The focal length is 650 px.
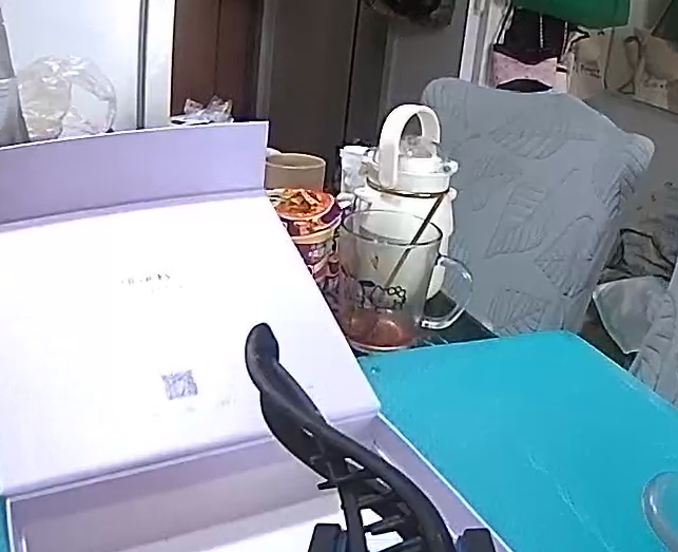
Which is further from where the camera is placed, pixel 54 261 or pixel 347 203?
pixel 347 203

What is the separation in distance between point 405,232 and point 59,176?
0.973 ft

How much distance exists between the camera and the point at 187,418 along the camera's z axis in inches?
13.33

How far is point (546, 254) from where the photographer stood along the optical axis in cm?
81.6

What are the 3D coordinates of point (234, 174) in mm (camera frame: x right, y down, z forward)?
(-81, -79, 495)

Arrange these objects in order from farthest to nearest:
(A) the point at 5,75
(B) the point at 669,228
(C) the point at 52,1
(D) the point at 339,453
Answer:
(B) the point at 669,228, (C) the point at 52,1, (A) the point at 5,75, (D) the point at 339,453

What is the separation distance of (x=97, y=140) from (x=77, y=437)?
0.219 metres

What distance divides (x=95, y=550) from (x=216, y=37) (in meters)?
3.810

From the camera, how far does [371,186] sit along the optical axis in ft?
2.052

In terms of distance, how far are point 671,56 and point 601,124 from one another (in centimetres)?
173.9

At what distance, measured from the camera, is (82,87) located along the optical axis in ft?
2.261

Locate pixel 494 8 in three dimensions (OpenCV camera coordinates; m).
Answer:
(0.463, -0.851, 1.873)

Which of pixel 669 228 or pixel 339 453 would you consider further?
pixel 669 228

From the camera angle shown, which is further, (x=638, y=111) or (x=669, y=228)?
(x=638, y=111)

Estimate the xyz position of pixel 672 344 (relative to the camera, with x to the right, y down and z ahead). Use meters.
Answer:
(0.335, 0.061, 0.588)

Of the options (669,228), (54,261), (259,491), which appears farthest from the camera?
(669,228)

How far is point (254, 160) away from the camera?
19.61 inches

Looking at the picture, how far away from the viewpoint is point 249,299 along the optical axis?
41.5cm

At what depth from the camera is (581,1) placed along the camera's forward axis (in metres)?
1.738

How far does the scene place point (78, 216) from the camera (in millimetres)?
442

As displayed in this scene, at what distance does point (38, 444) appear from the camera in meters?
0.306

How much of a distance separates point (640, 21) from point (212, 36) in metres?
2.478

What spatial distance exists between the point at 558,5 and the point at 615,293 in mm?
889
